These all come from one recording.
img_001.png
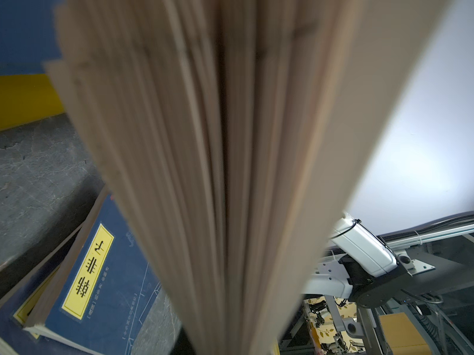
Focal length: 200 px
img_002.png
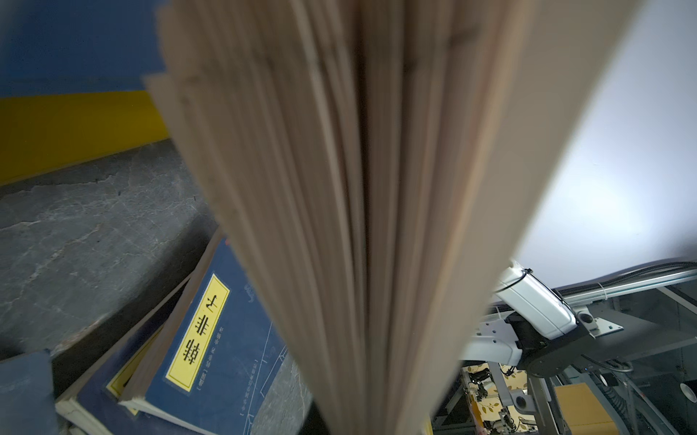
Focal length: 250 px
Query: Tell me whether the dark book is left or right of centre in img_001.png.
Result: Left.
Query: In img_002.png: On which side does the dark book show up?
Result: Left.
